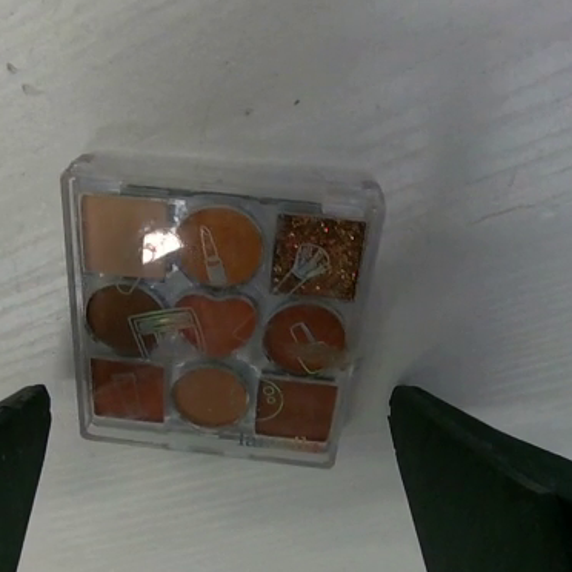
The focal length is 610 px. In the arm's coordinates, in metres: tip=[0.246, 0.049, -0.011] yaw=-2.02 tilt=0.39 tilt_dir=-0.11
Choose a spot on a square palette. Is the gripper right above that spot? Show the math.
Square palette: at (220, 277)
Where the gripper would land: (217, 406)
Offset right in the picture: about 0.001 m
Offset up in the picture: about 0.035 m
Picture right, in the arm's axes = (cos(yaw), sin(yaw)) = (cos(-2.02), sin(-2.02)) = (-0.434, -0.901)
Picture up, in the arm's axes = (-sin(yaw), cos(yaw)) = (0.901, -0.434)
Move = offset right * picture right + offset up * picture up = 0.001 * (-0.434, -0.901) + 0.035 * (0.901, -0.434) = (0.031, -0.016) m
New position = tip + move = (0.246, 0.049) + (0.031, -0.016) = (0.277, 0.033) m
Length of the move = sqrt(0.031^2 + (-0.016)^2) = 0.035 m
Lined up (within 0.02 m)? 0.035 >= 0.02, so no
